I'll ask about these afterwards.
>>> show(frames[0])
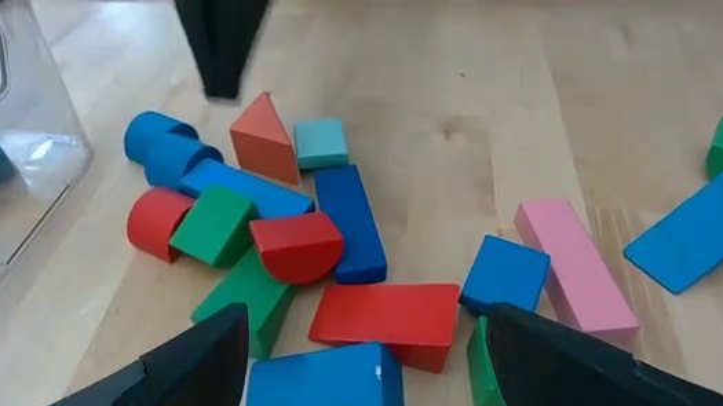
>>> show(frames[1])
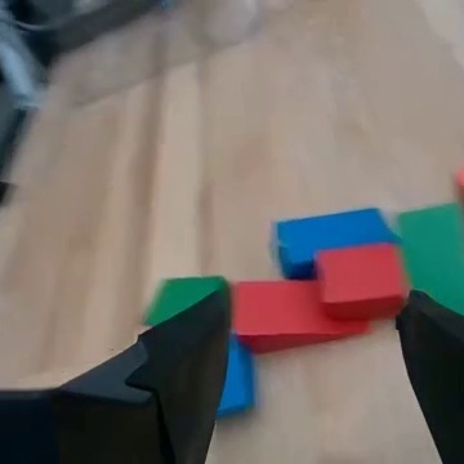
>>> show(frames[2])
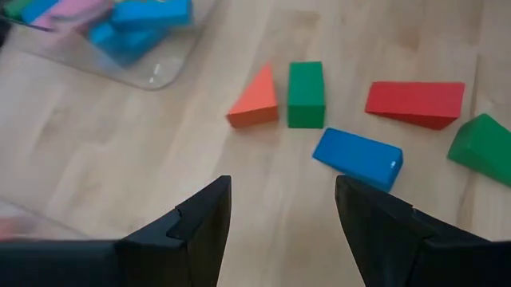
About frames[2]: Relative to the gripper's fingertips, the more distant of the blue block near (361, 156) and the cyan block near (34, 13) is the cyan block.
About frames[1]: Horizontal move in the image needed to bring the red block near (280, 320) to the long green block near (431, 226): right.
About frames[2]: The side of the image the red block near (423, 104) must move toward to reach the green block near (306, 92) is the left.
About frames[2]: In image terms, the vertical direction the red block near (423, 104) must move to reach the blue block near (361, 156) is down.
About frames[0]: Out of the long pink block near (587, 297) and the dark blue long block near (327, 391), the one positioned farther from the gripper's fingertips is the long pink block.
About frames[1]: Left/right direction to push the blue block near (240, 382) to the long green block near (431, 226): right.
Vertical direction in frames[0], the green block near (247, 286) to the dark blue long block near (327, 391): down.
